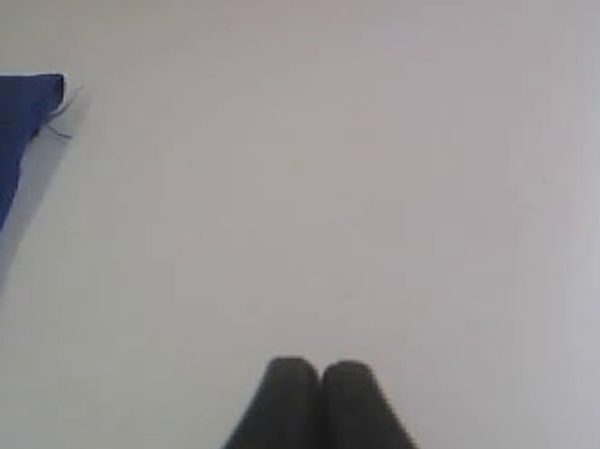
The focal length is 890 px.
Estimate, in the real 3D scene, the distance from the point at (316, 236) to the point at (524, 22).
=> That's roughly 25.0 cm.
Estimate, in the real 3D scene, the distance from the point at (524, 433) to the point at (151, 120).
=> That's roughly 24.5 cm.
Estimate, in the real 3D scene, the distance from the point at (200, 219) to the point at (377, 323).
=> That's roughly 9.6 cm.
